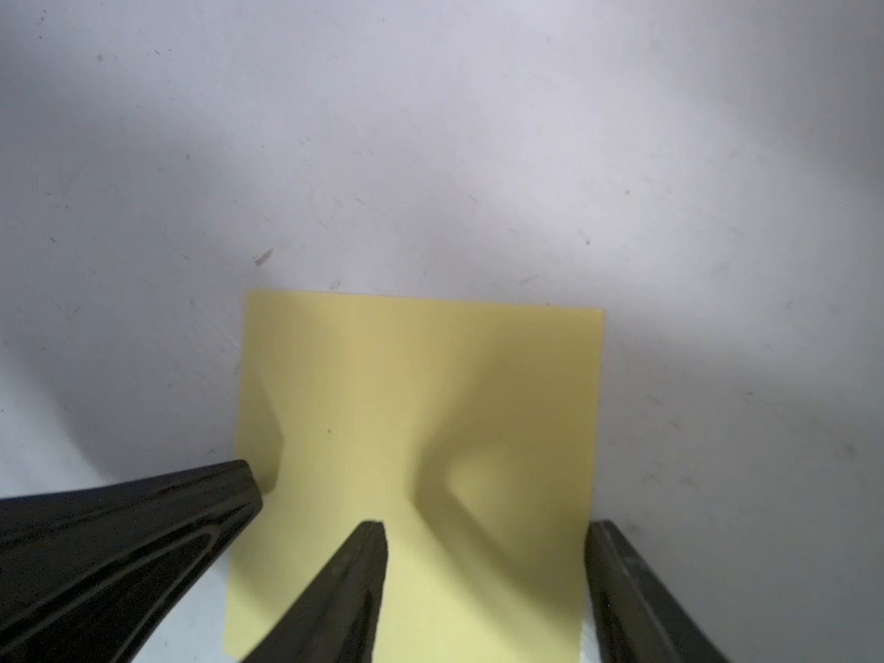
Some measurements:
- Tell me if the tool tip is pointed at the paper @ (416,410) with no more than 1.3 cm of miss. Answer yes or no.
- no
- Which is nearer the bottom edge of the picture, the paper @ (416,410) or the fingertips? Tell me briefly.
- The fingertips are nearer the bottom of the picture than the paper @ (416,410).
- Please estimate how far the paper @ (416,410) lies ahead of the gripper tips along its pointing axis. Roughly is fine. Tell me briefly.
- Measured along the approach axis, the fingertips are short of the paper @ (416,410) by 1 in.
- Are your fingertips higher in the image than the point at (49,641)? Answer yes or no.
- Yes.
